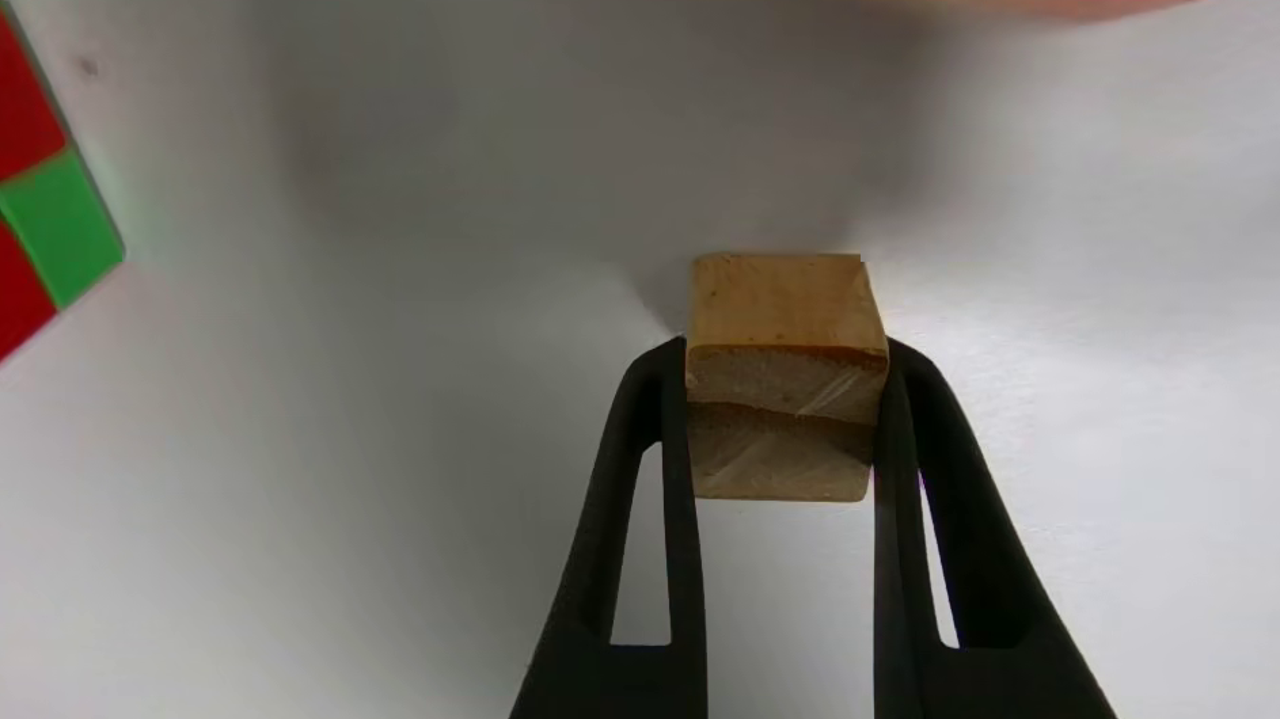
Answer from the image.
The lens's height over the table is 13.9 cm.
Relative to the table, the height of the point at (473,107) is 0.0 cm.
